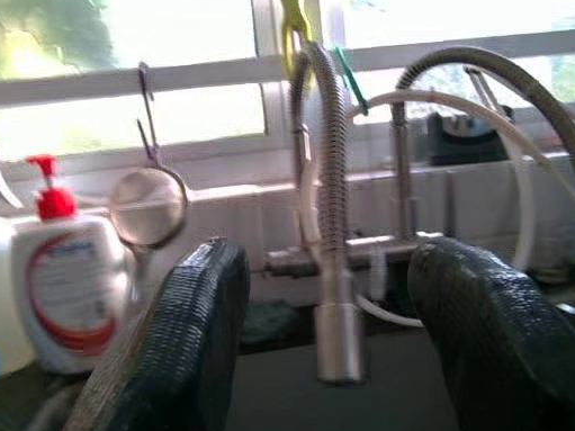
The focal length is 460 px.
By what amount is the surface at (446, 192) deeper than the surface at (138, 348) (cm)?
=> 39.2 cm
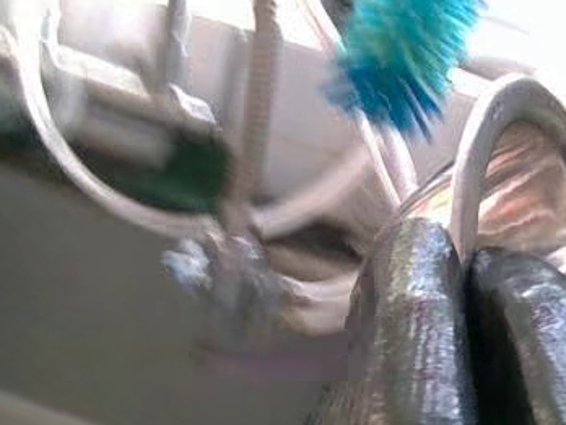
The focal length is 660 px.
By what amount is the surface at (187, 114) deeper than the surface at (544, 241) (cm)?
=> 29.7 cm
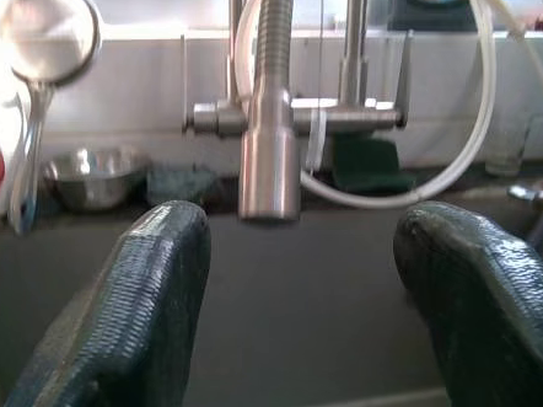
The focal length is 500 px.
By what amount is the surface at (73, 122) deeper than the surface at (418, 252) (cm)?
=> 32.5 cm
